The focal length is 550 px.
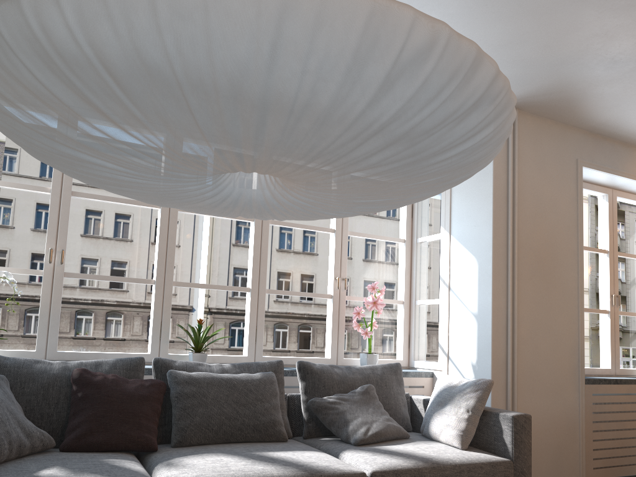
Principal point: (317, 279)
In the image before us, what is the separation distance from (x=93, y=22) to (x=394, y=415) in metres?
3.14

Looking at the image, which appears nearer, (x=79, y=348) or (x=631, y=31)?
(x=631, y=31)

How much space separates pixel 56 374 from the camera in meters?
2.86

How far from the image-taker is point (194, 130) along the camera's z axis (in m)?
1.19

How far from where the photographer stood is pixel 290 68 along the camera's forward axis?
1013 mm

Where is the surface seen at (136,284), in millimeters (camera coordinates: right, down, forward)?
(-18439, 504, 55746)

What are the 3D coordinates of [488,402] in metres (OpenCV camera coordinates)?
(1.18, 0.85, 3.80)

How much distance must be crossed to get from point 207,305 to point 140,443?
52.1 metres

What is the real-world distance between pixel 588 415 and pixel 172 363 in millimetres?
3134

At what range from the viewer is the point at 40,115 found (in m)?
1.23

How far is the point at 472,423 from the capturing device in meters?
3.22

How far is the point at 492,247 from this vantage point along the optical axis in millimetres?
3903

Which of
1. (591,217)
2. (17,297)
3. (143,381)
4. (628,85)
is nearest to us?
(143,381)

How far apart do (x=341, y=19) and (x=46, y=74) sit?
599 mm

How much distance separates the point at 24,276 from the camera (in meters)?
54.0

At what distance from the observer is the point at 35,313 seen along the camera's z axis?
177 ft

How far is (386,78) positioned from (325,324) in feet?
172

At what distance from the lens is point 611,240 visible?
191 inches

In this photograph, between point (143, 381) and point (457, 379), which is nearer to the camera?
point (143, 381)

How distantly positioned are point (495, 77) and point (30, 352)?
319 cm

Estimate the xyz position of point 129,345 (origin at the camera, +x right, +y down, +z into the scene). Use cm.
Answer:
(-1883, 651, 5487)

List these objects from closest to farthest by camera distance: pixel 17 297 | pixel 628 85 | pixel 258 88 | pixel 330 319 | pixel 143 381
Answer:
pixel 258 88, pixel 143 381, pixel 628 85, pixel 330 319, pixel 17 297

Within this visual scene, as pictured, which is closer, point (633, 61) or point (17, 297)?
point (633, 61)
